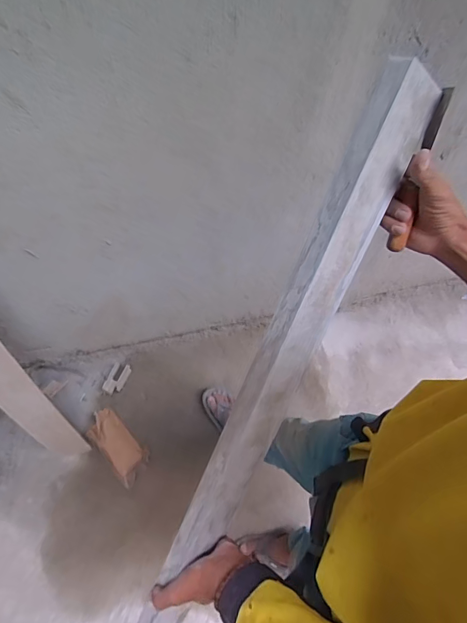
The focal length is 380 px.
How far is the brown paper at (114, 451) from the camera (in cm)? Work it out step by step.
Endpoints: (94, 414), (138, 470)
True size ≈ 23.8 cm
Size in the image = √((138 − 94)² + (470 − 414)²) = 71 px
Depth = focal length × true size ÷ size in the image = 380 × 23.8 ÷ 71 = 127.4 cm
